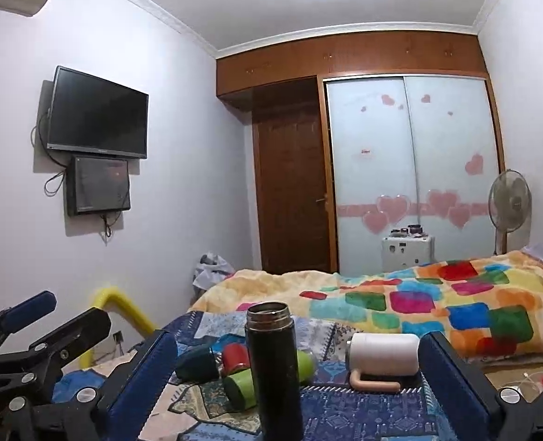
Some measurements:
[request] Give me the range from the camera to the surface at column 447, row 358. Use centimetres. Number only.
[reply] 8.5
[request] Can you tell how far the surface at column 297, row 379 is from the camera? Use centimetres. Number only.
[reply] 32.6
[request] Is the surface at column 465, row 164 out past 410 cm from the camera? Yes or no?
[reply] no
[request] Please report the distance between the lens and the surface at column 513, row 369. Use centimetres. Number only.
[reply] 55.2
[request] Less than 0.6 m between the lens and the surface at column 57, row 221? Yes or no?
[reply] no
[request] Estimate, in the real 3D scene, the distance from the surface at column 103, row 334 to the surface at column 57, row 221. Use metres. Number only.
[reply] 1.351
